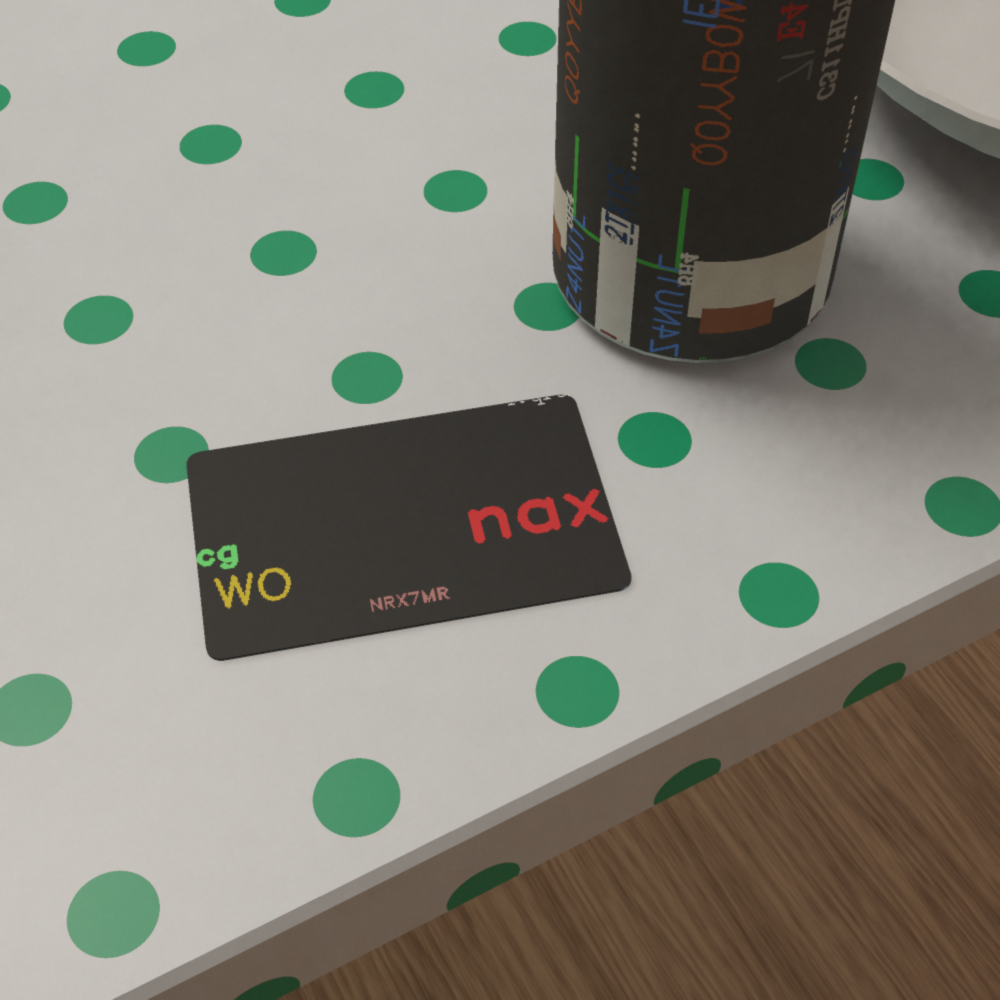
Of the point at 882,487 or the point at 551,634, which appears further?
the point at 882,487

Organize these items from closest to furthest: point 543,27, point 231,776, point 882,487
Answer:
point 231,776, point 882,487, point 543,27

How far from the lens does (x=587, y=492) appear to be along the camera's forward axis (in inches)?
12.91

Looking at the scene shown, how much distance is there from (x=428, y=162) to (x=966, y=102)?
5.54 inches

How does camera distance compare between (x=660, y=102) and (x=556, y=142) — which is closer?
(x=660, y=102)

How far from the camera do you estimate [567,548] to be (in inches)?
12.55

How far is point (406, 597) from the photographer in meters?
0.311

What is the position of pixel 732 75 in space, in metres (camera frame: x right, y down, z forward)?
(0.043, -0.078, 0.286)

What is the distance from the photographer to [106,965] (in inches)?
10.44

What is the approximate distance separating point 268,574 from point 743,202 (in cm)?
12.1

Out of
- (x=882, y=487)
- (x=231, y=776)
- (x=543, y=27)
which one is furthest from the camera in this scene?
(x=543, y=27)

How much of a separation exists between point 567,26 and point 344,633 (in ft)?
0.417

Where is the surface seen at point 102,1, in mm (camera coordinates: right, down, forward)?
(-113, -141, 441)

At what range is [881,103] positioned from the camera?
1.345 feet

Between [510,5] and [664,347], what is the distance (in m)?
0.146

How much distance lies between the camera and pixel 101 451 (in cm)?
33.7

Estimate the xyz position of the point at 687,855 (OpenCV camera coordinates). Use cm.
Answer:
(14.9, 28.3, 123.6)

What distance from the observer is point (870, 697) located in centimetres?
132.6

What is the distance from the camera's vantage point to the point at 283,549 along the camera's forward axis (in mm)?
319

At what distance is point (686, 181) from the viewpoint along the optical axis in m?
0.307

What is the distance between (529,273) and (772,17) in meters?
0.107

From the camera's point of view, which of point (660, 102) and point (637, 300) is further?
point (637, 300)

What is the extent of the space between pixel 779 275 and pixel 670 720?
0.100 metres
